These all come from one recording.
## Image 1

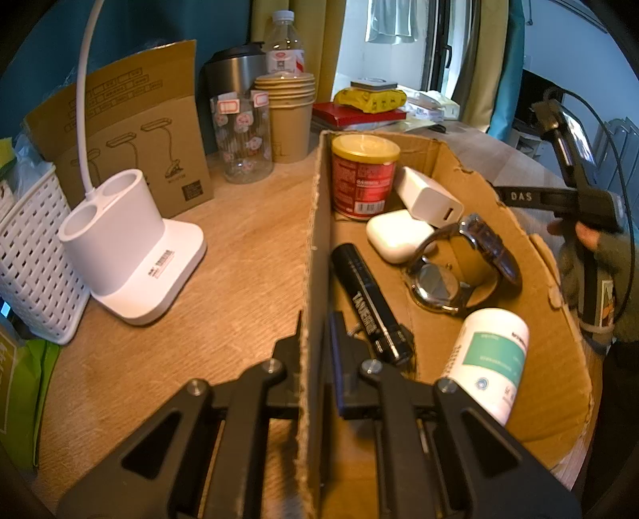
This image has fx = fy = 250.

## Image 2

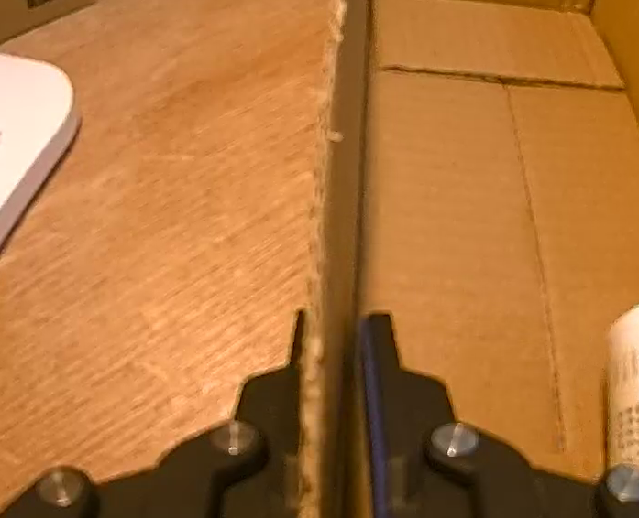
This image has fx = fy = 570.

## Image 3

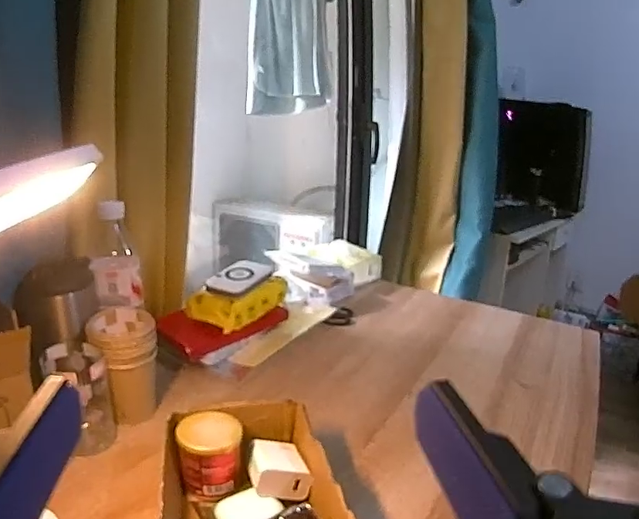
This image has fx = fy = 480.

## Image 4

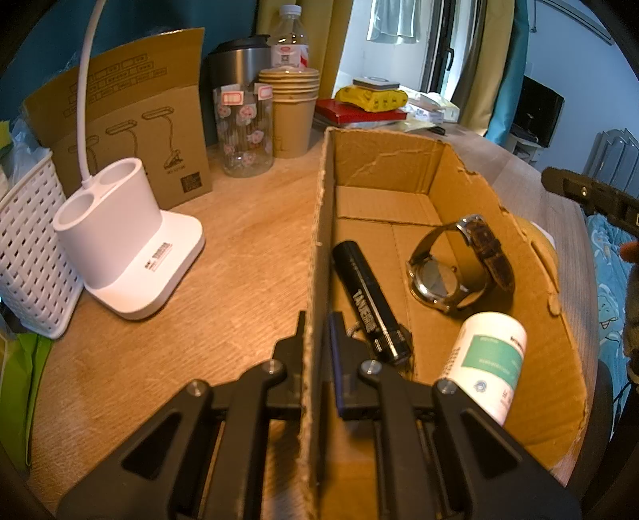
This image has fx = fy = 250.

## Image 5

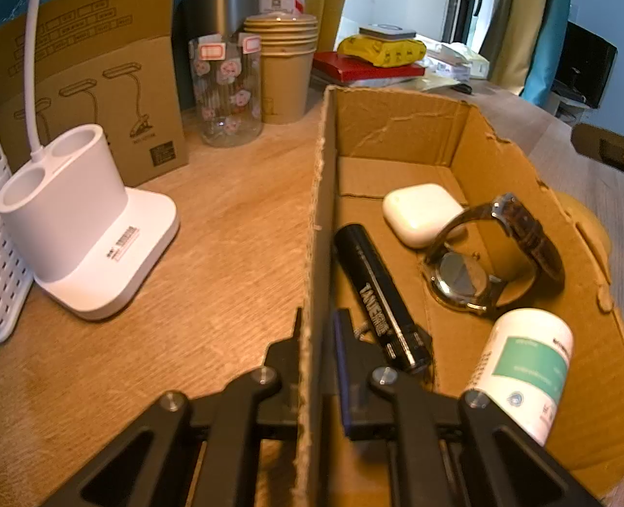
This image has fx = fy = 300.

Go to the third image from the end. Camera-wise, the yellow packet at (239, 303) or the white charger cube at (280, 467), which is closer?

white charger cube

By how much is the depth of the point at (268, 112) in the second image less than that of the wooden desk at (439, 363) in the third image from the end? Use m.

0.437

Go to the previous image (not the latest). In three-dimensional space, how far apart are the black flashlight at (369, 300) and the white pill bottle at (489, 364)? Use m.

0.074

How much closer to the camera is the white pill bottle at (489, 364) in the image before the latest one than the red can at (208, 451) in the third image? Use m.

0.273

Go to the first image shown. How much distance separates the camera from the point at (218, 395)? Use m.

0.067

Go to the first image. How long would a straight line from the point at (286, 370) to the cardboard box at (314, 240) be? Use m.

0.057

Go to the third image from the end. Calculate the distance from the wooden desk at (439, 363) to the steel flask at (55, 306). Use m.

0.486

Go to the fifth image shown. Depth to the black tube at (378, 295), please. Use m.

0.136

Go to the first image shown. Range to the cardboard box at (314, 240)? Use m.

0.108

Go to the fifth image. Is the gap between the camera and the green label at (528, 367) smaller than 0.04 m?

No.

